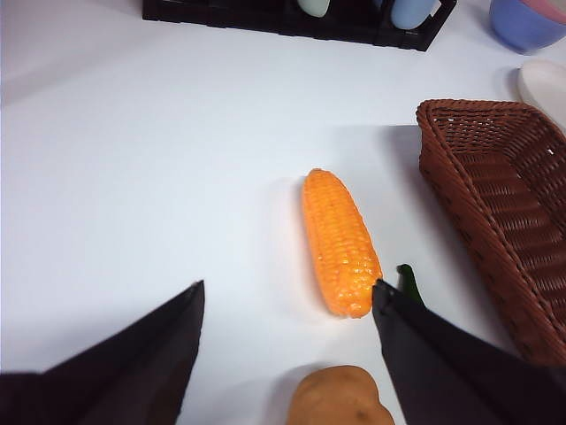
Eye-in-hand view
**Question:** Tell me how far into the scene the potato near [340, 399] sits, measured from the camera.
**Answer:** about 23.3 centimeters

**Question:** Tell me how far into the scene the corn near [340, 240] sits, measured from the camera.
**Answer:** about 30.5 centimeters

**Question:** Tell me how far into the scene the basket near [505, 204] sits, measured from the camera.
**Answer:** about 43.0 centimeters

